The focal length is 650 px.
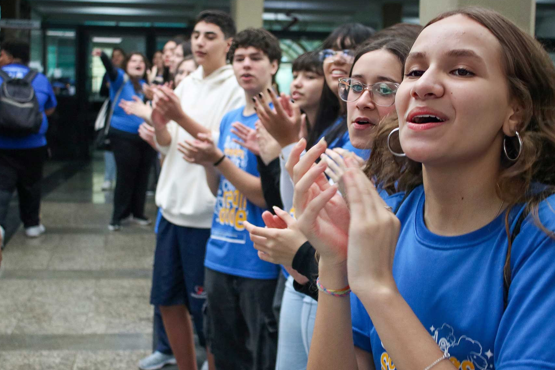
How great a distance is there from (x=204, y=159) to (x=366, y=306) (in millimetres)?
1873

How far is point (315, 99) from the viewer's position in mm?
2782

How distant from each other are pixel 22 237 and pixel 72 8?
13.8 metres

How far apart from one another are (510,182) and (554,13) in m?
20.5

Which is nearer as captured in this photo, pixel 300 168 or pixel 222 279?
pixel 300 168

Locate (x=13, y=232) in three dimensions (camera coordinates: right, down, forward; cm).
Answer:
(-293, 53, 722)

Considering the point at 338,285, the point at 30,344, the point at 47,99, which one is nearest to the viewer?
the point at 338,285

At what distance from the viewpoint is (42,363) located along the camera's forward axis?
3872 mm

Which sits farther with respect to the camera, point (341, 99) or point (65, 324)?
point (65, 324)

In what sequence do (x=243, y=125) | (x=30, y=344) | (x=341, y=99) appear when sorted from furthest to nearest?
(x=30, y=344), (x=243, y=125), (x=341, y=99)

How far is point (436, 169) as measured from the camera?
117 cm

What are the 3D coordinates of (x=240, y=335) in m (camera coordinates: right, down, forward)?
(-0.17, 0.68, 2.93)

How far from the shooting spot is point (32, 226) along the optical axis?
7.08 m

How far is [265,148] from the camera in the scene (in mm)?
2502

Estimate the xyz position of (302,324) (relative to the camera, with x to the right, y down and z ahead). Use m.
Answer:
(0.08, 0.46, 2.15)

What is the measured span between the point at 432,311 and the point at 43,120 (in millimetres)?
6173

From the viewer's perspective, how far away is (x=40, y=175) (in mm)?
6831

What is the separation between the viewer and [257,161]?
272cm

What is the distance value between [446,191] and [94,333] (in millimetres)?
3699

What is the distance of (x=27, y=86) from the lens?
21.1ft

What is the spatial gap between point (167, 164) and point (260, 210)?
2.89 feet

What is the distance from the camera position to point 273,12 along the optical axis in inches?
757
